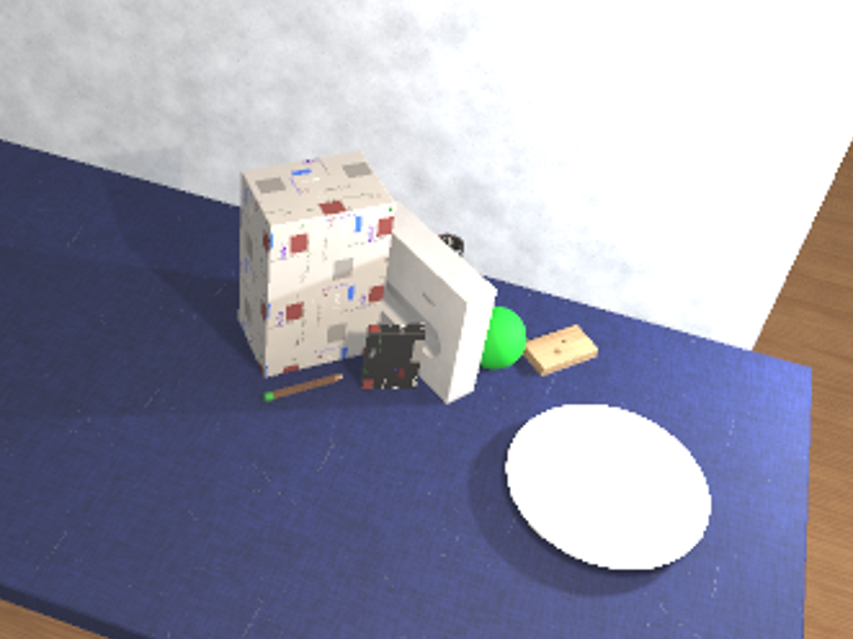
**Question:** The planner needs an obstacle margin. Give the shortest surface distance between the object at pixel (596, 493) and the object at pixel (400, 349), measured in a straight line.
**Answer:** 120 mm

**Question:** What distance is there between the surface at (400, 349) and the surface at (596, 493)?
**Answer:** 240 mm

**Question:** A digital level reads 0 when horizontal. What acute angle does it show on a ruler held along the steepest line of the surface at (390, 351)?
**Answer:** 90°

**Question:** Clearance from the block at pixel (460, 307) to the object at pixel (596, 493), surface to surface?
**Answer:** 74 mm

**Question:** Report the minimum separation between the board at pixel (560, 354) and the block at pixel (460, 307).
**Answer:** 80 mm

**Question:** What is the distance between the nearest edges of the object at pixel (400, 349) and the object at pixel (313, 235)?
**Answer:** 35 mm

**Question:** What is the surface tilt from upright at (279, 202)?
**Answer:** 90°

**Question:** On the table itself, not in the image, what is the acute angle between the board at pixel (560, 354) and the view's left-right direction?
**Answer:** 30°

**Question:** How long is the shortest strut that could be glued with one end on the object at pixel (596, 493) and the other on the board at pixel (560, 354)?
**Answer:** 59 mm

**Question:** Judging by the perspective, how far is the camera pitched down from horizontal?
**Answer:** 44°

